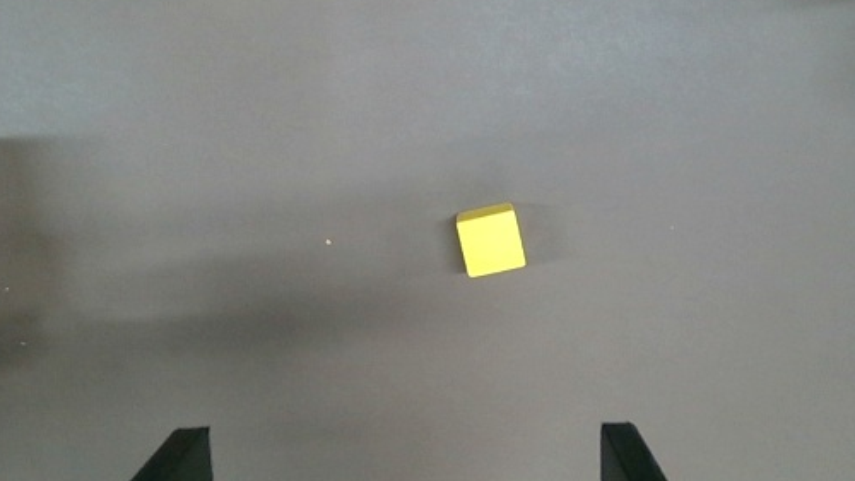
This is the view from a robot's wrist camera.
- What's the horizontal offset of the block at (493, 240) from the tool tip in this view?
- That's 5.0 centimetres right.
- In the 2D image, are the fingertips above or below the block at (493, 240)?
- The fingertips appear below the block at (493, 240) in the 2D image.
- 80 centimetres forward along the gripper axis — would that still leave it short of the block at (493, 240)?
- no
